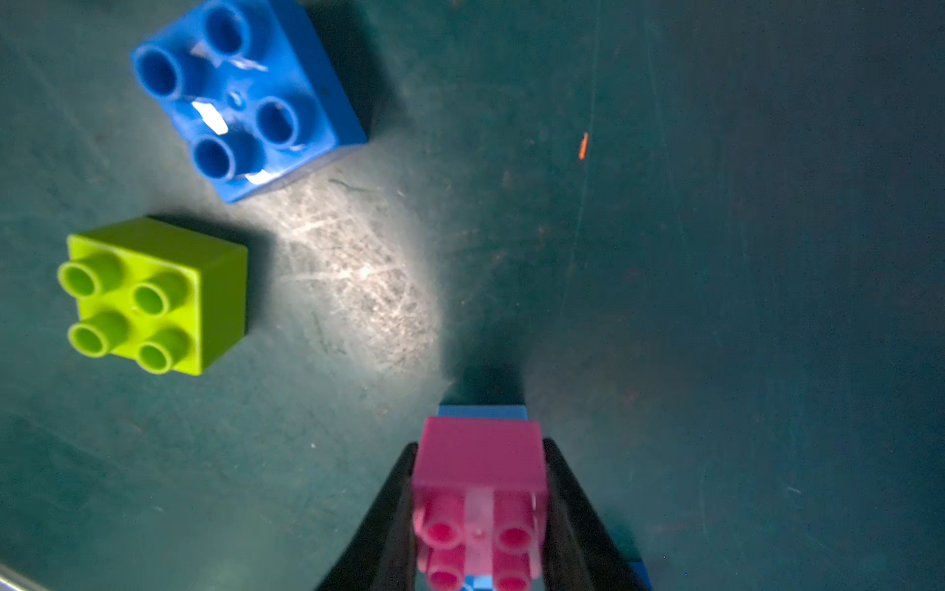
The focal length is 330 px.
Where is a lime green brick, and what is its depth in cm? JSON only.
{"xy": [155, 279], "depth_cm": 8.1}
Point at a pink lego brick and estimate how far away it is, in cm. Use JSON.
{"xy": [480, 473], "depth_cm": 7.6}
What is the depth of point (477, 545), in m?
0.080
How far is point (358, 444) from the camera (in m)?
0.127
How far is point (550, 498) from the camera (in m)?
0.077
